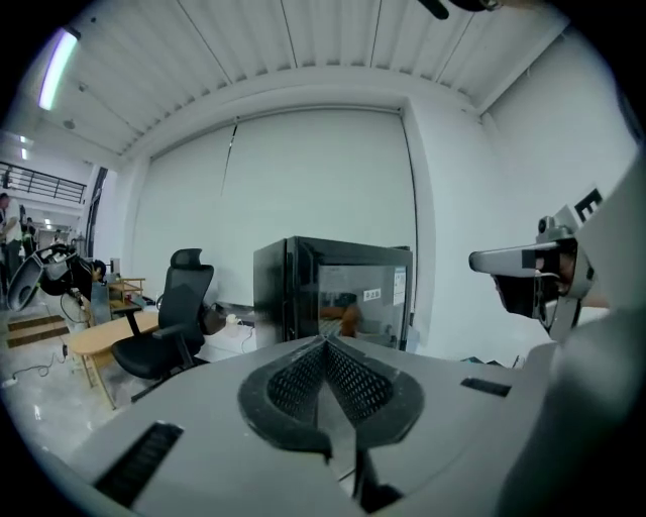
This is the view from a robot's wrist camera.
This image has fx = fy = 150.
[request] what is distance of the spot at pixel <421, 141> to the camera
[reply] 93.6 centimeters
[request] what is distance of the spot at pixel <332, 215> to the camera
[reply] 118.0 centimeters
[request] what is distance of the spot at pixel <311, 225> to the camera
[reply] 119.2 centimeters
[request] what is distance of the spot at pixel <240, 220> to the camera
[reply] 123.8 centimeters
